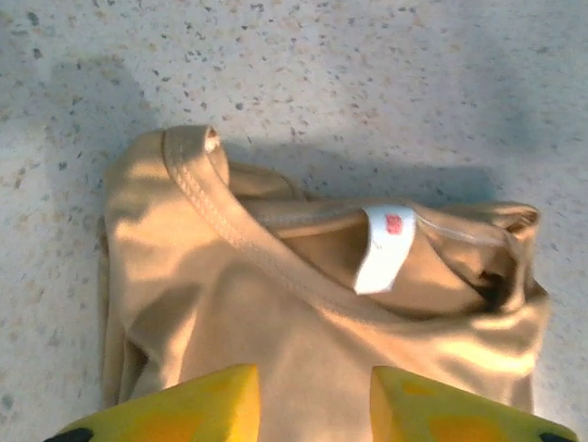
right of the claw: the tan cloth at (229, 266)?
No
How far is it, along the gripper's heading, from the fingertips to the tan cloth at (229, 266) (centimeters)? No need to be exact. Just the number.
7
How far must the jaws travel forward to reach the level of the white tag at (391, 223) (centimeters)? No need to be exact. Just the number.
8
Give the horizontal offset in the image from the fingertips to the white tag at (391, 223). Answer in centimeters. No need to be exact.
right 3
